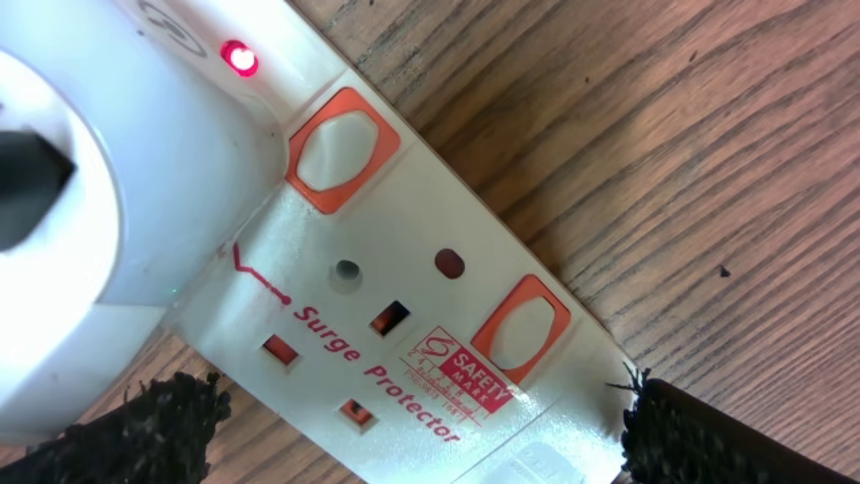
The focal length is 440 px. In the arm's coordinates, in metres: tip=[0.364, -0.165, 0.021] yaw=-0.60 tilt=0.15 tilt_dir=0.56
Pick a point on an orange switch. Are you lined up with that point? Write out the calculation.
Orange switch: pixel (343, 149)
Where the gripper would land: (425, 397)
Offset right in the image ≈ -0.015 m
Offset up in the image ≈ 0.053 m
Image right, in the arm's axes = (cos(yaw), sin(yaw)) = (cos(-0.60), sin(-0.60)) = (0.825, -0.565)
Image up, in the arm's axes = (-sin(yaw), cos(yaw)) = (0.565, 0.825)
Move = offset right × image right + offset up × image up = -0.015 × (0.825, -0.565) + 0.053 × (0.565, 0.825) = (0.018, 0.052) m
Target = tip + move = (0.364, -0.165) + (0.018, 0.052) = (0.382, -0.113) m
Length of the move = √(0.018² + 0.052²) = 0.055 m
Lined up (within 0.02 m)? 0.055 ≥ 0.02, so no
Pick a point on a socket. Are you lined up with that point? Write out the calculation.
Socket: pixel (405, 316)
Where the gripper would land: (425, 397)
Offset right in the image ≈ -0.004 m
Offset up in the image ≈ 0.019 m
Image right, in the arm's axes = (cos(yaw), sin(yaw)) = (cos(-0.60), sin(-0.60)) = (0.825, -0.565)
Image up, in the arm's axes = (-sin(yaw), cos(yaw)) = (0.565, 0.825)
Move = offset right × image right + offset up × image up = -0.004 × (0.825, -0.565) + 0.019 × (0.565, 0.825) = (0.007, 0.018) m
Target = tip + move = (0.364, -0.165) + (0.007, 0.018) = (0.371, -0.147) m
Length of the move = √(0.007² + 0.018²) = 0.019 m
Lined up (within 0.02 m)? 0.019 < 0.02, so yes
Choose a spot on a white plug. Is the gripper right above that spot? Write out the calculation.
White plug: pixel (94, 202)
Where the gripper would land: (425, 397)
Offset right in the image ≈ -0.038 m
Offset up in the image ≈ 0.050 m
Image right, in the arm's axes = (cos(yaw), sin(yaw)) = (cos(-0.60), sin(-0.60)) = (0.825, -0.565)
Image up, in the arm's axes = (-sin(yaw), cos(yaw)) = (0.565, 0.825)
Move = offset right × image right + offset up × image up = -0.038 × (0.825, -0.565) + 0.050 × (0.565, 0.825) = (-0.003, 0.063) m
Target = tip + move = (0.364, -0.165) + (-0.003, 0.063) = (0.361, -0.102) m
Length of the move = √((-0.003)² + 0.063²) = 0.063 m
Lined up (within 0.02 m)? 0.063 ≥ 0.02, so no
